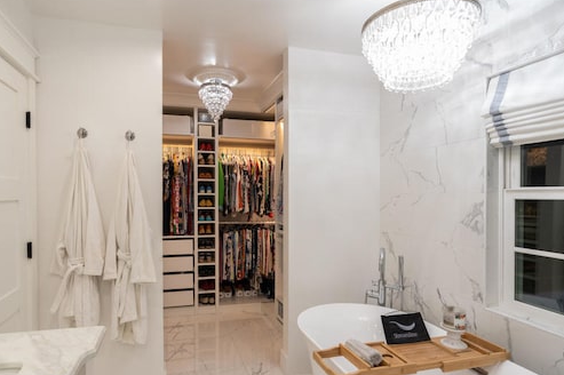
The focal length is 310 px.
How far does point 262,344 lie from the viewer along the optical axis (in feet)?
9.40

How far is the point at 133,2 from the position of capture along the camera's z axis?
1852 mm

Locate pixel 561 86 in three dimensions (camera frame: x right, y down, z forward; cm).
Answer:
(120, -43, 151)

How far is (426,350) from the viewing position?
1.65 metres

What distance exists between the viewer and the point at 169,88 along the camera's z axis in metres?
3.44

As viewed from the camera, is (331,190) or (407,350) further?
(331,190)

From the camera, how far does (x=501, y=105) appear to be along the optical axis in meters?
1.73

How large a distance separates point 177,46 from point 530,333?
2.83 m

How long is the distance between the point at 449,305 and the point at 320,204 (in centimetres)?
108

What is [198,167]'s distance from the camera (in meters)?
3.77

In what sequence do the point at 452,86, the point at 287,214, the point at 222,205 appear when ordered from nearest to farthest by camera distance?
1. the point at 452,86
2. the point at 287,214
3. the point at 222,205

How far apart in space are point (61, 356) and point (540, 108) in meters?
2.14

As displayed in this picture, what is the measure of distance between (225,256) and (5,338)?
300 cm

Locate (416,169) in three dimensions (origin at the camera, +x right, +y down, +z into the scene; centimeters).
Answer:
(94, -12, 232)

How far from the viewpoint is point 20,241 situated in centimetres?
166

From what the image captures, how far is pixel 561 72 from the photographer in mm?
1528

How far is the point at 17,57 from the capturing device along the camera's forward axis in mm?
1633

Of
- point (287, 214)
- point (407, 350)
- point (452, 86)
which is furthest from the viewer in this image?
point (287, 214)

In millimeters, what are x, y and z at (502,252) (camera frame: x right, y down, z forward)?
(1206, 365, 1830)

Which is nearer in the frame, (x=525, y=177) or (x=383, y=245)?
(x=525, y=177)

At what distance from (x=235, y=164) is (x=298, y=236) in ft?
5.79

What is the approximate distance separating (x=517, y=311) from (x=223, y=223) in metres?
2.94
